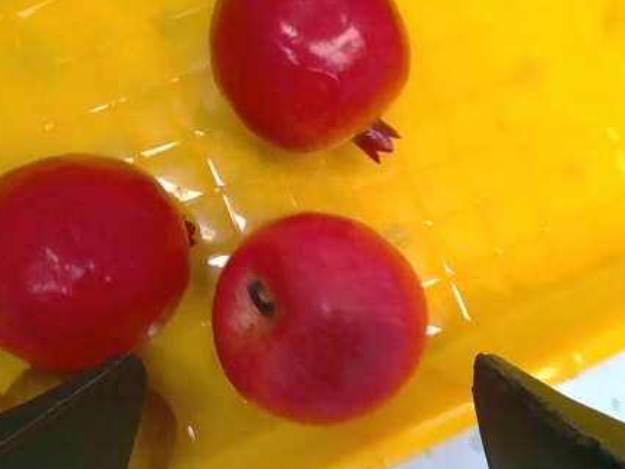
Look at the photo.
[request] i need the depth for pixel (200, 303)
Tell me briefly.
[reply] The z-distance from the camera to pixel (200, 303) is 253 millimetres.
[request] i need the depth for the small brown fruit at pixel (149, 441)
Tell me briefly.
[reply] The z-distance from the camera to the small brown fruit at pixel (149, 441) is 208 millimetres.
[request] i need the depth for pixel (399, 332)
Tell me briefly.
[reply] The z-distance from the camera to pixel (399, 332) is 189 millimetres.
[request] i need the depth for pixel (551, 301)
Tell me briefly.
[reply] The z-distance from the camera to pixel (551, 301) is 263 millimetres.
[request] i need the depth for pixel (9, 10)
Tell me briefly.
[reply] The z-distance from the camera to pixel (9, 10) is 250 millimetres.
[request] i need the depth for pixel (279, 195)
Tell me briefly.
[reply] The z-distance from the camera to pixel (279, 195) is 259 millimetres.
